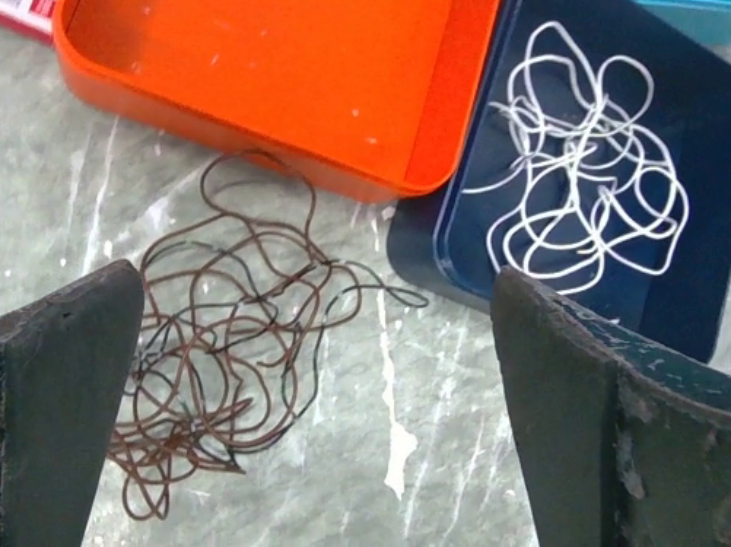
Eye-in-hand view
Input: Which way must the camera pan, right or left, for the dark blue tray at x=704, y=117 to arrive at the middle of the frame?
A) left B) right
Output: B
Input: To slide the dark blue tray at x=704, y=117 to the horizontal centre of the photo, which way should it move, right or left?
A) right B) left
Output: B
